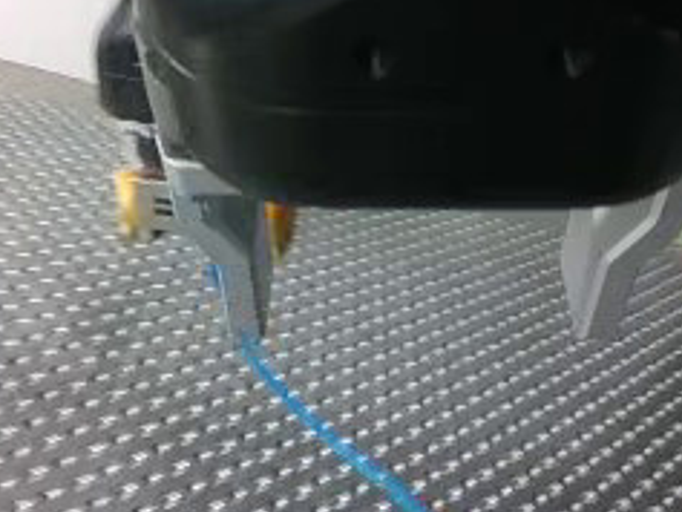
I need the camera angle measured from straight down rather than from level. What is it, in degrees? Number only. 60
